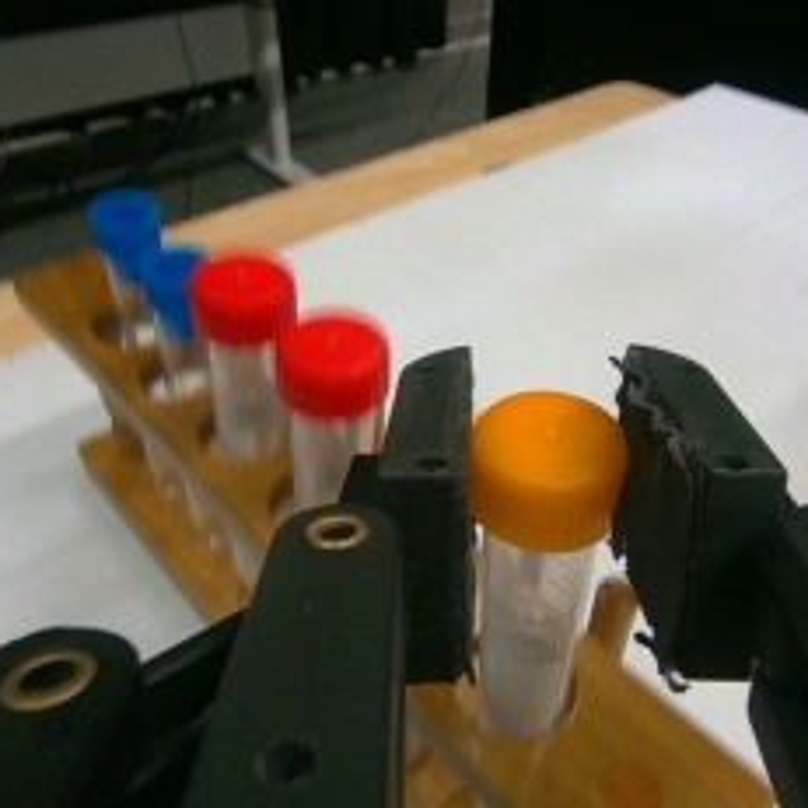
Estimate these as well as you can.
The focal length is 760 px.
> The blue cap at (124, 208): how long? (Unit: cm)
~2.2 centimeters.
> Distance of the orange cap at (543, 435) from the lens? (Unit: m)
~0.094 meters.
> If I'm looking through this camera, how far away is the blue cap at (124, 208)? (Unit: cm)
~19.3 centimeters.
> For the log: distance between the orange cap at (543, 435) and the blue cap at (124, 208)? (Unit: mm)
~148 millimeters.
